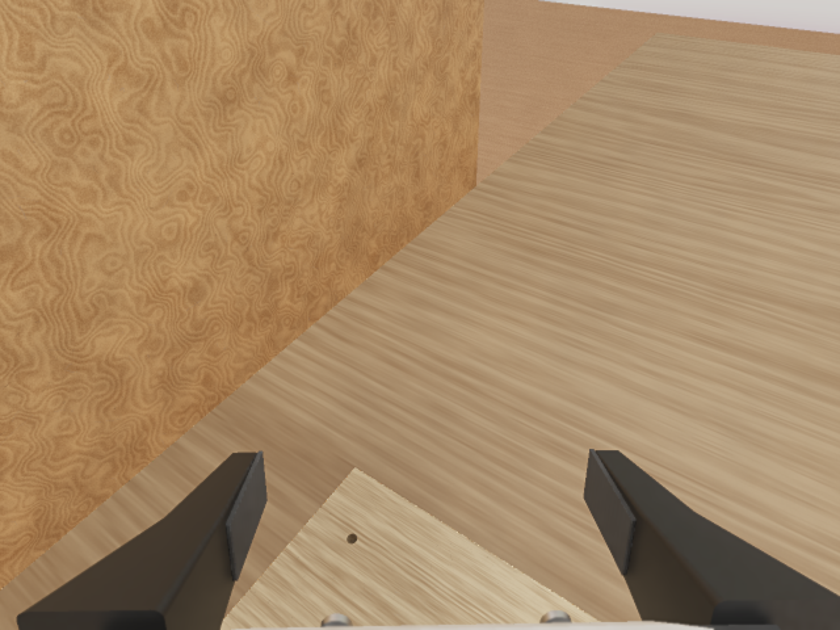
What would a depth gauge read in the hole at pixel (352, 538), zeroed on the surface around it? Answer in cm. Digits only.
0.5
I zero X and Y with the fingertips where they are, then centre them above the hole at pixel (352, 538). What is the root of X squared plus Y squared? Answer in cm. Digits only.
3.5
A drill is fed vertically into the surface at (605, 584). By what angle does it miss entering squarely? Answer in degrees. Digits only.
0
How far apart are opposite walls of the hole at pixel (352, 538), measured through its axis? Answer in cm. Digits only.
0.4
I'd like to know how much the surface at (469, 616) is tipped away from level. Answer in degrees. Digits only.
0
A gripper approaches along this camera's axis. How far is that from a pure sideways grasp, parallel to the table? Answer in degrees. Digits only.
42
